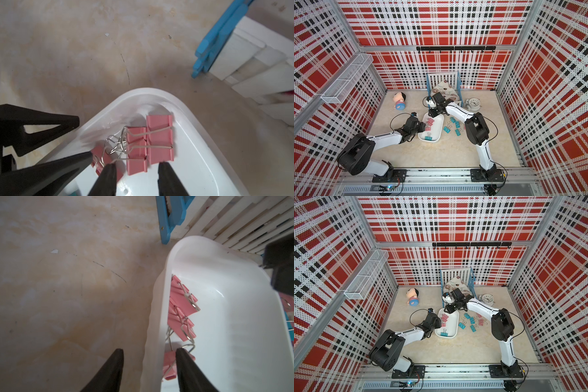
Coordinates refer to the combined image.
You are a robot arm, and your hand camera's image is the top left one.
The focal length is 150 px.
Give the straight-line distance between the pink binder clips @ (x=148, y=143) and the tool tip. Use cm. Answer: It measures 8.8 centimeters.
